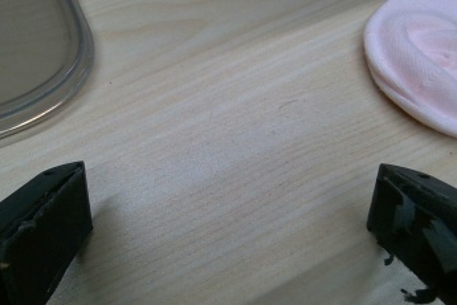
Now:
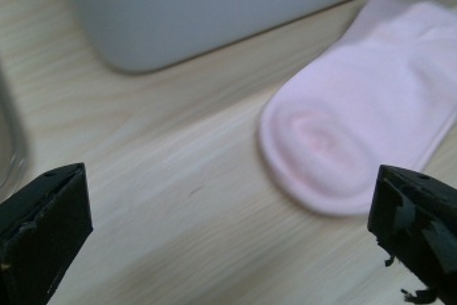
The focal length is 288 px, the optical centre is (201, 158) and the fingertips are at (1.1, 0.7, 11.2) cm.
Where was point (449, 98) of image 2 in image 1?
out of view
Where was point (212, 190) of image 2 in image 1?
[308, 103]
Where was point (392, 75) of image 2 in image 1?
out of view
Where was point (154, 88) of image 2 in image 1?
out of view
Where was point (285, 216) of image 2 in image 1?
[403, 138]
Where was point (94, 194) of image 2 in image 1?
[167, 100]
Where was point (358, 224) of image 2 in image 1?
out of view
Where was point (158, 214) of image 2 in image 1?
[242, 125]
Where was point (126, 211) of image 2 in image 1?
[204, 120]
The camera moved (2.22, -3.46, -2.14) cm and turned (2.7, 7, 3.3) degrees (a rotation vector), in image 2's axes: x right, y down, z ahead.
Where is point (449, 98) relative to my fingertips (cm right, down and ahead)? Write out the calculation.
Match in image 1: out of view, so can't triangulate
Estimated depth ≈ 17.9 cm
Right of the camera ≈ 15.6 cm
Down from the camera ≈ -3.8 cm
From the fingertips = (right, down, depth) − fingertips = (15.6, -3.8, 17.9) − (1.1, 0.7, 11.2) = (14.5, -4.5, 6.7) cm
Between the fingers? no
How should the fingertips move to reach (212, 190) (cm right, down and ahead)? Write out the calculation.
Match in image 1: (308, 103)
Lens distortion: small
Corrected for the turn = (308, 103) rotated by (-2.7, -7, -3.3) degrees = (266, 114)
Parallax in y = 114 − 190 = -76 px
Pixels from centre = 114 − 158 = -44 px
Depth = (focal length × move down − pixels from centre × move ahead) / parallax = (288 × (-3.46) − (-44) × (-2.14)) / (-76) = (-996.48 − 94.16) / (-76) = -1090.64 / (-76) = 14.4 cm
Right of the camera = (x − centre x) × depth / focal length = (212 − 201) × 14.4 / 288 = 0.6 cm
Down from the camera = (y − centre y) × depth / focal length = (190 − 158) × 14.4 / 288 = 1.6 cm
From the fingertips = (right, down, depth) − fingertips = (0.6, 1.6, 14.4) − (1.1, 0.7, 11.2) = (-0.5, 0.9, 3.2) cm
Between the fingers? no
